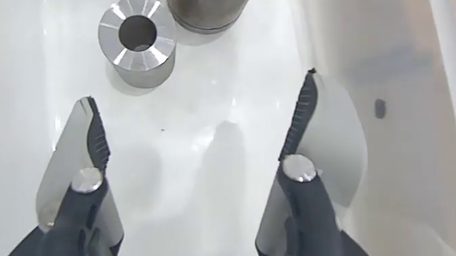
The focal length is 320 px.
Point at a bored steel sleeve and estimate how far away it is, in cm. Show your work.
Location: (137, 31)
Edge pixels: (99, 42), (175, 42)
Apparent size = 175 − 99 = 76 px
Actual size ≈ 3.6 cm
Distance = focal length × actual size ÷ apparent size = 320 × 3.6 ÷ 76 = 15.2 cm
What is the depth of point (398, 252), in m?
0.156
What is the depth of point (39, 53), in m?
0.199
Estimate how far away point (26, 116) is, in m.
0.187
